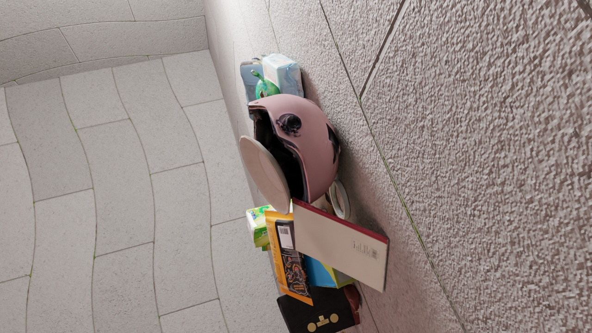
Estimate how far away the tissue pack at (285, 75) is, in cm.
106.7
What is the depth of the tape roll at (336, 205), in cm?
95.1
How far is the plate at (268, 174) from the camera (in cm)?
88.6
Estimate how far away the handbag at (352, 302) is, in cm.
104.1
